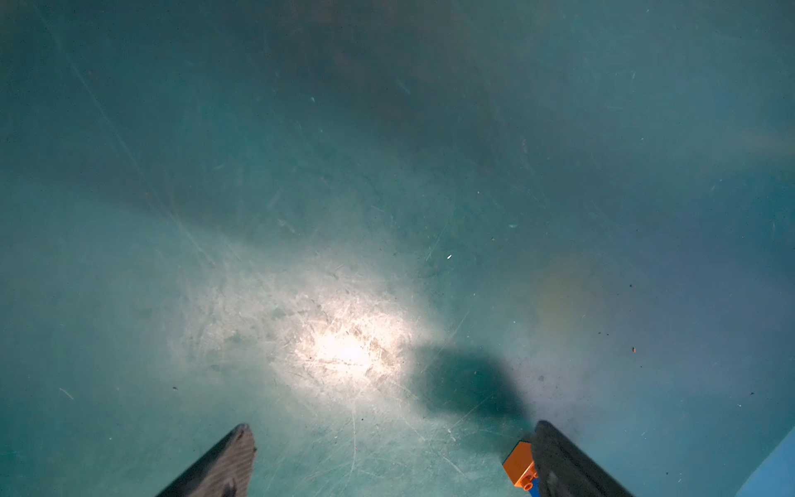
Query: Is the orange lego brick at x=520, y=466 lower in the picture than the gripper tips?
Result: yes
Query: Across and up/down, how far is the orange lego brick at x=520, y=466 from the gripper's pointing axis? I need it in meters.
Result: 0.121 meters to the right / 0.194 meters down
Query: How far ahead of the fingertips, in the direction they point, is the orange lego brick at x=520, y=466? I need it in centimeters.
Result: 9.1 centimeters
